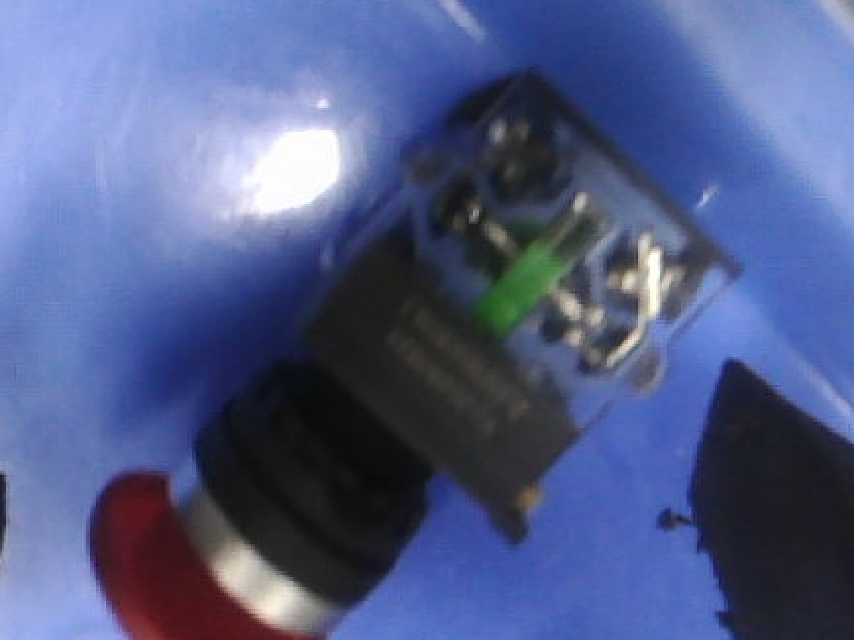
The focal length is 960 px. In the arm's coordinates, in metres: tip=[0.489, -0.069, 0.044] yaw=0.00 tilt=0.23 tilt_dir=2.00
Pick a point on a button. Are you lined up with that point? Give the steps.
Button: pixel (379, 450)
Going straight down, the gripper lands at: (354, 506)
Gap right in the picture ≈ 0.003 m
Gap up in the picture ≈ 0.011 m
Picture right, in the arm's axes = (cos(yaw), sin(yaw)) = (cos(0.00), sin(0.00)) = (1.000, 0.000)
Picture up, in the arm's axes = (-sin(yaw), cos(yaw)) = (0.000, 1.000)
Move = gap right × picture right + gap up × picture up = 0.003 × (1.000, 0.000) + 0.011 × (0.000, 1.000) = (0.003, 0.011) m
Goal = tip + move = (0.489, -0.069) + (0.003, 0.011) = (0.492, -0.058) m
Distance to move = √(0.003² + 0.011²) = 0.011 m
Lined up (within 0.02 m)? 0.011 < 0.02, so yes
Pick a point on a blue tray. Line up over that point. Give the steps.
Blue tray: pixel (24, 55)
Going straight down, the gripper lands at: (354, 506)
Gap right in the picture ≈ -0.046 m
Gap up in the picture ≈ 0.053 m
Picture right, in the arm's axes = (cos(yaw), sin(yaw)) = (cos(0.00), sin(0.00)) = (1.000, 0.000)
Picture up, in the arm's axes = (-sin(yaw), cos(yaw)) = (0.000, 1.000)
Move = gap right × picture right + gap up × picture up = -0.046 × (1.000, 0.000) + 0.053 × (0.000, 1.000) = (-0.046, 0.053) m
Goal = tip + move = (0.489, -0.069) + (-0.046, 0.053) = (0.443, -0.016) m
Distance to move = √((-0.046)² + 0.053²) = 0.070 m
Lined up to begin with (within 0.02 m)? 0.070 ≥ 0.02, so no
